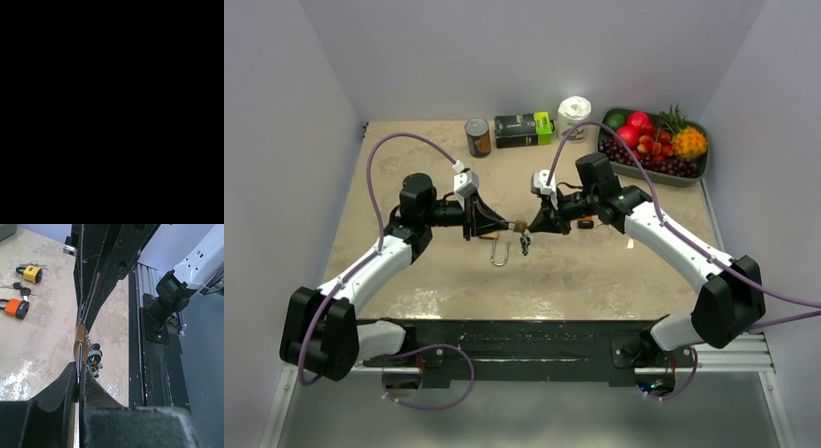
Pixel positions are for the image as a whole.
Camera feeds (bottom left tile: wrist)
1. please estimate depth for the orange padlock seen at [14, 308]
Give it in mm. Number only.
401
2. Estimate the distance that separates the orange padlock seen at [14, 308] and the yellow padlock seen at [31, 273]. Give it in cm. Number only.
12.6
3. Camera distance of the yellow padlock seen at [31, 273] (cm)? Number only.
47.2
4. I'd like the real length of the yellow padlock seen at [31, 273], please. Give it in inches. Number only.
2.7
